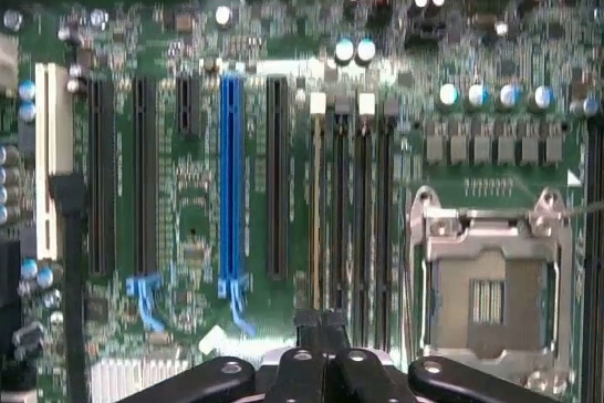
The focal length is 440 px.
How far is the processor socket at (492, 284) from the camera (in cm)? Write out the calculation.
Actual size ≈ 6.9 cm
Endpoints: (418, 284), (571, 286)
Size in the image = √((571 − 418)² + (286 − 284)²) = 153 px
Depth = focal length × actual size / size in the image = 440 × 6.9 / 153 = 19.8 cm
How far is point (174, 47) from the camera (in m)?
0.202
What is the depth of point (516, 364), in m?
0.194
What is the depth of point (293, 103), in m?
0.200
